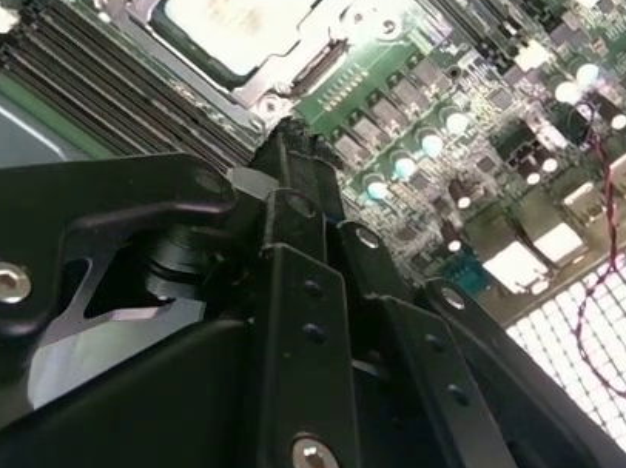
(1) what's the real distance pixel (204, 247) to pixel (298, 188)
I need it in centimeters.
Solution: 3.3
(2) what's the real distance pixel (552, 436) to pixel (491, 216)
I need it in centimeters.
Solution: 17.8
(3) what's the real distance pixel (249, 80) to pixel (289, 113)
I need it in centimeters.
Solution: 2.3
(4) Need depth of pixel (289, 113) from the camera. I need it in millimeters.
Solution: 238
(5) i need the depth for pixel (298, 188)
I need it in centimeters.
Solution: 13.4
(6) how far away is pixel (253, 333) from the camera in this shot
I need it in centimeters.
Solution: 8.4
